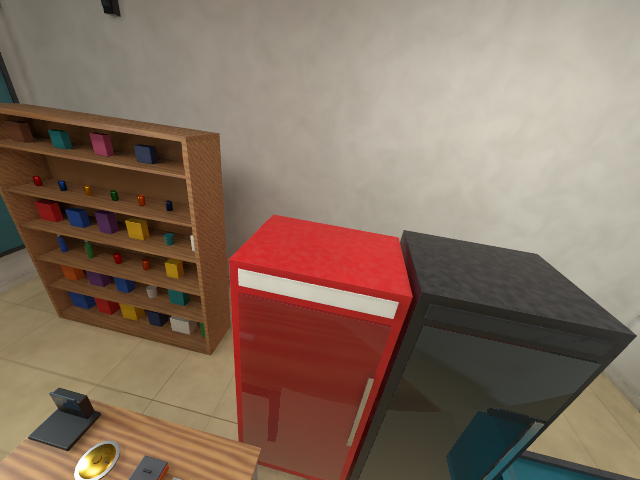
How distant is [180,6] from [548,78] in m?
3.620

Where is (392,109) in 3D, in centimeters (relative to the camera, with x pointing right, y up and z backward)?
(75.3, 135.6, -261.1)

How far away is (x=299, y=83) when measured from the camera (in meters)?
2.658

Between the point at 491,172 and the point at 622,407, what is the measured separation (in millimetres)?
3155

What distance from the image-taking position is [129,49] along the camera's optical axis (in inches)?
110.62

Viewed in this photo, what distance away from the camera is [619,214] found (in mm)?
2657

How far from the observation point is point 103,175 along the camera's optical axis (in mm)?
2590

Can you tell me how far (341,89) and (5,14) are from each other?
13.039ft

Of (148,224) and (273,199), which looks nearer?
(148,224)

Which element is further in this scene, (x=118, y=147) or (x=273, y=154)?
(x=273, y=154)

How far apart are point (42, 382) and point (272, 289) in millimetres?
2938

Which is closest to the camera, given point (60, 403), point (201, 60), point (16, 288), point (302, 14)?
point (60, 403)

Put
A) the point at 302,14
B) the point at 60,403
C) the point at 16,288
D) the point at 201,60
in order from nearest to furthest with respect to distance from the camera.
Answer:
the point at 60,403, the point at 302,14, the point at 201,60, the point at 16,288

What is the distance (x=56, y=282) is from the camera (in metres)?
2.918

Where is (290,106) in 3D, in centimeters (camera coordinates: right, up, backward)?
(-32.5, 147.2, -277.0)

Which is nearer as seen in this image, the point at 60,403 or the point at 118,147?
the point at 60,403

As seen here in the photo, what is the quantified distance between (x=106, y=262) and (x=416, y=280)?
322.6 cm

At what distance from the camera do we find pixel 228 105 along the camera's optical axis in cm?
288.0

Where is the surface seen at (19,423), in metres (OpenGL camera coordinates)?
(-2.525, -1.542, -2.111)

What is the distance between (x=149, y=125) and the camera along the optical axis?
2.112m

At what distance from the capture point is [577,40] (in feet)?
7.051

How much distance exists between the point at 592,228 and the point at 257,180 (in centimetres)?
387.3

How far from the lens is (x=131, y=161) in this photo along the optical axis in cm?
215.2
